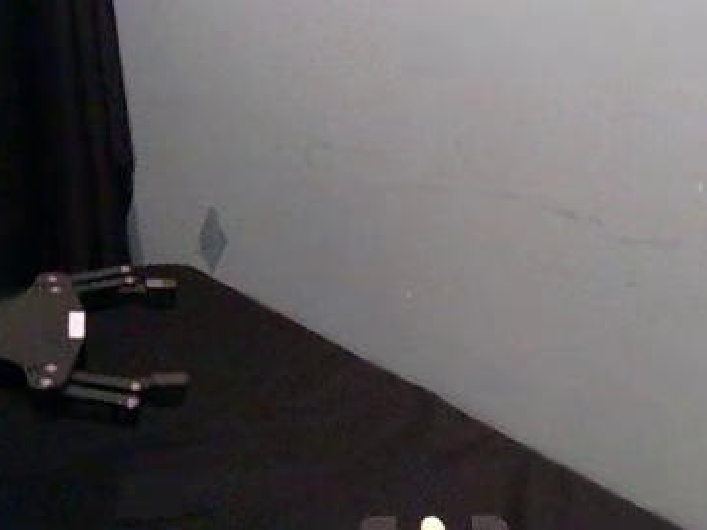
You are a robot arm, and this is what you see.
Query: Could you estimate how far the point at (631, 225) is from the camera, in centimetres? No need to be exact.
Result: 46 cm
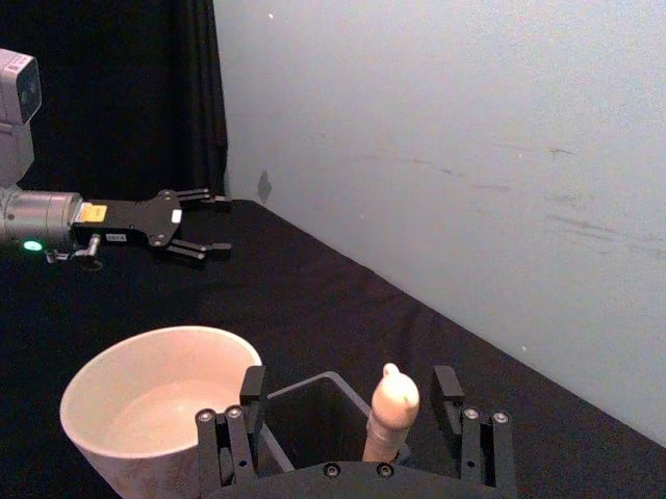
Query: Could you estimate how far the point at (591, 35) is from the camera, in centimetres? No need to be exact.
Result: 33 cm
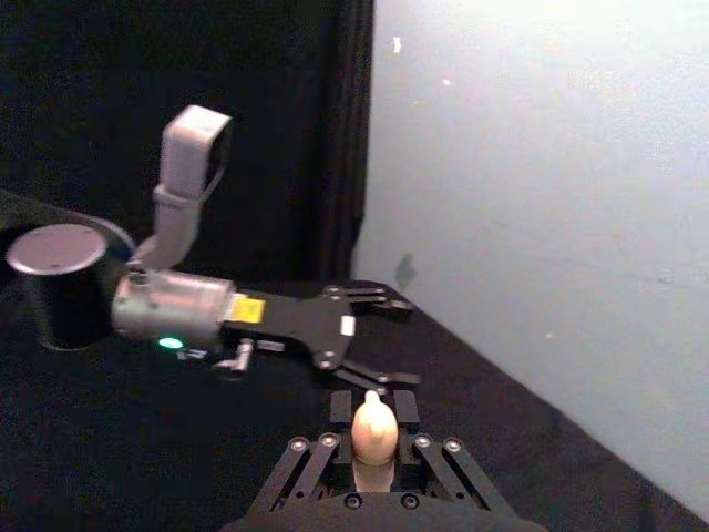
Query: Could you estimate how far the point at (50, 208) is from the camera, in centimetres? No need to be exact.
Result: 35 cm
